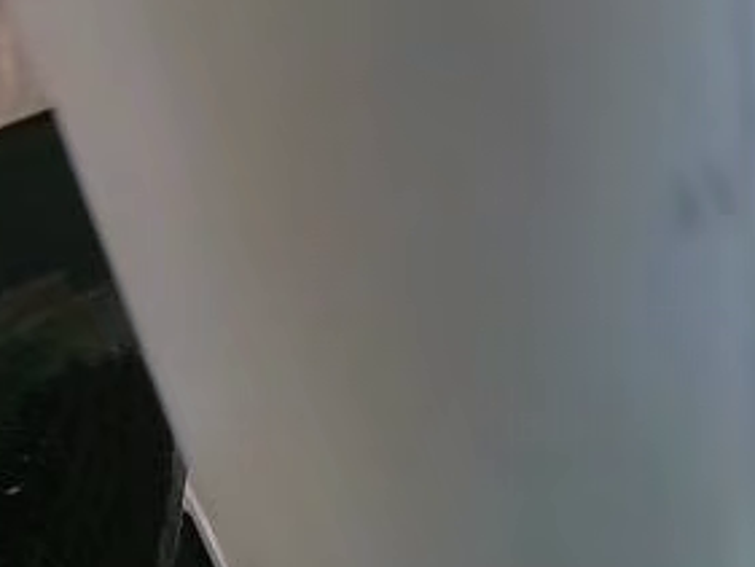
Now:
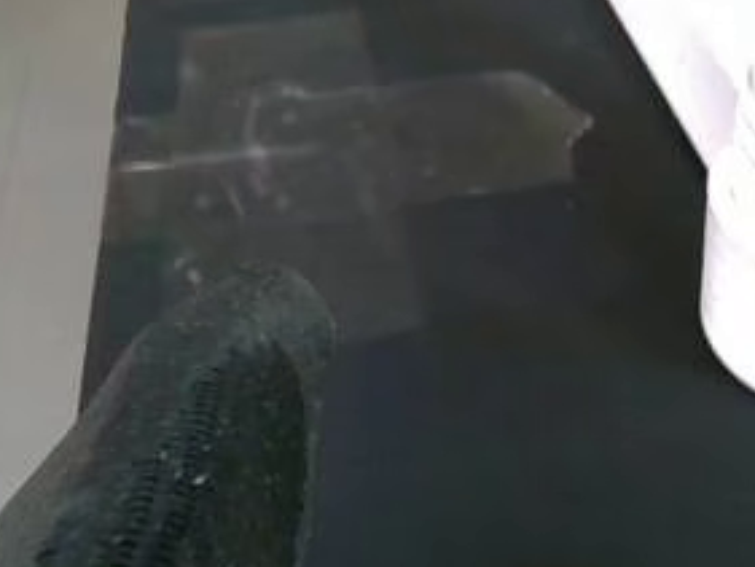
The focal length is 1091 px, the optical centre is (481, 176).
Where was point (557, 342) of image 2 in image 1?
out of view
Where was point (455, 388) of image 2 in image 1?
out of view
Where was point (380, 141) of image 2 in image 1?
out of view
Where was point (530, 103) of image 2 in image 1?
out of view
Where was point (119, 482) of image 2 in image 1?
on the gripper
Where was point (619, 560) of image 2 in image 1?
out of view
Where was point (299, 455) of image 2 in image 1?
on the gripper
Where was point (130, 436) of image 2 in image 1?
on the gripper
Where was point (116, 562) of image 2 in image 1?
on the gripper
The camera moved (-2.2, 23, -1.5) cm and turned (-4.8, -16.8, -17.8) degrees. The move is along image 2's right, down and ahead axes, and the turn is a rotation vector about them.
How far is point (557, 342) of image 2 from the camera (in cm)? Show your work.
Match in image 1: out of view, so can't triangulate
Estimated depth ~ 24.8 cm
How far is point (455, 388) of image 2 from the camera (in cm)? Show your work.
Match in image 1: out of view, so can't triangulate
Estimated depth ~ 23.7 cm
